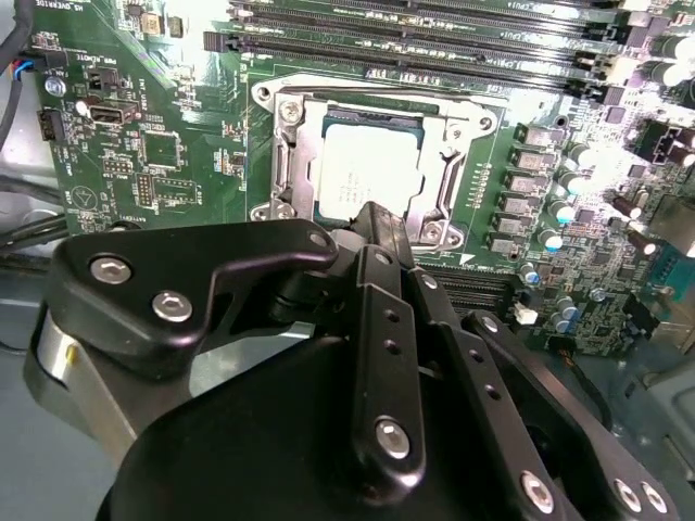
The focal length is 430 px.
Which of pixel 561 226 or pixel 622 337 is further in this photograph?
pixel 622 337

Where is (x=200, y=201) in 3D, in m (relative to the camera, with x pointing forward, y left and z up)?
(0.206, 0.070, 0.027)

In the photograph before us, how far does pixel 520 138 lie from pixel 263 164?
4.48 inches

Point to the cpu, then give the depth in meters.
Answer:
[364,167], 0.187 meters

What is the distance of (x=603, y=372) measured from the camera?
0.234 m

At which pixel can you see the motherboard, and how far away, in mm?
(151, 163), 197 mm

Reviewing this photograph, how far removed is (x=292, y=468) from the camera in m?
0.062

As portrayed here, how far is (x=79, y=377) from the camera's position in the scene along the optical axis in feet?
0.238

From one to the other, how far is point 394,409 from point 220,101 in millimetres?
158

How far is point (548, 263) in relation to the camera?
217 millimetres

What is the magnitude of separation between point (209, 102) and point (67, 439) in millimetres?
147

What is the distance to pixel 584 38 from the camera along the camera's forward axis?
0.164 metres

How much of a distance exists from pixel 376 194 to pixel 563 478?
5.18 inches

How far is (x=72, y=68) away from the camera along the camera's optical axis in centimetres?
17.8

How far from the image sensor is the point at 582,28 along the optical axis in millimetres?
163

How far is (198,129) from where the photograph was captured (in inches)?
7.44

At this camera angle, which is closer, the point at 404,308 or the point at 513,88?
the point at 404,308

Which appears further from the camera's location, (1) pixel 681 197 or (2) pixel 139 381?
(1) pixel 681 197

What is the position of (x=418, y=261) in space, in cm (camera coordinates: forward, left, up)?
(21.8, -3.7, -0.2)
